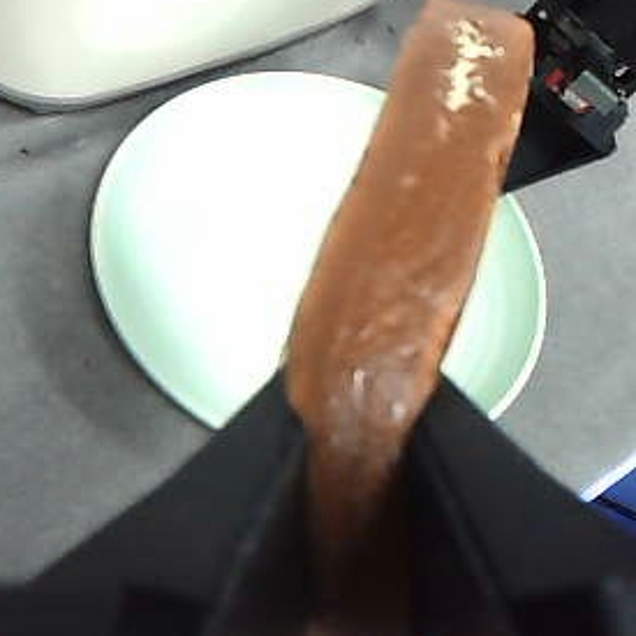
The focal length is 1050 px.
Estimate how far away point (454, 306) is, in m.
0.107
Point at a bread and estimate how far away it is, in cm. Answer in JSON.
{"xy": [382, 297], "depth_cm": 10.5}
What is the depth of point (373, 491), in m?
0.105
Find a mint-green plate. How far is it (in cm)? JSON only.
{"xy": [218, 197], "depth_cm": 47.8}
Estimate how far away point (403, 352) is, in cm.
10.4
